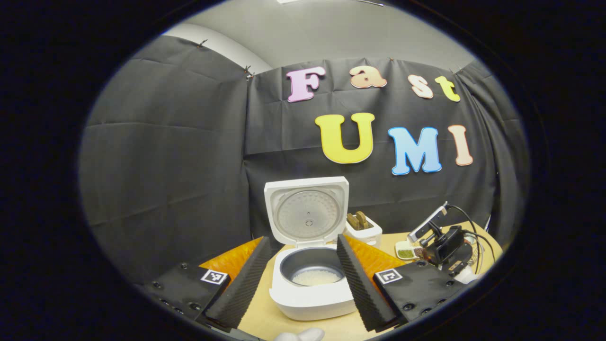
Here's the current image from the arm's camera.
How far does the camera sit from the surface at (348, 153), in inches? 34.0 inches.
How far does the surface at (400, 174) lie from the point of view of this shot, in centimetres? 78.5 centimetres.
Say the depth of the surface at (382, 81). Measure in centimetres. 75.6 centimetres.
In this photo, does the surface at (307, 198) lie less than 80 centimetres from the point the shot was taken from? Yes.
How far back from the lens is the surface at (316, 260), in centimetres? 49.1 centimetres.
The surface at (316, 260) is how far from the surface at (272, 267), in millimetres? 199 millimetres.
